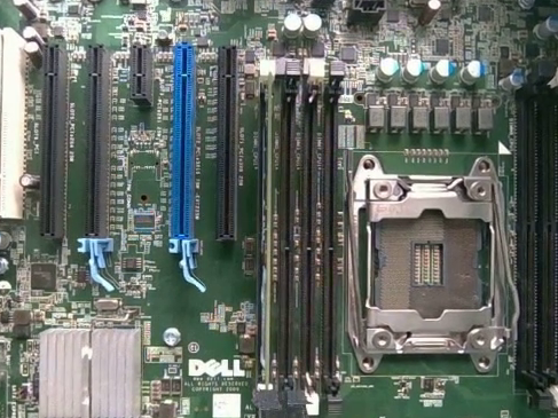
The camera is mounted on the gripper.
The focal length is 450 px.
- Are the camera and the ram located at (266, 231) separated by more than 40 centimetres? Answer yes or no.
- no
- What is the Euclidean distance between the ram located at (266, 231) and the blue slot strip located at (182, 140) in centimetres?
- ~5.8 centimetres
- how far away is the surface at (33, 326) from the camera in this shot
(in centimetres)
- Approximately 20.7 centimetres.
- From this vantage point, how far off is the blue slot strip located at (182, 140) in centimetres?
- 21.1 centimetres, roughly.
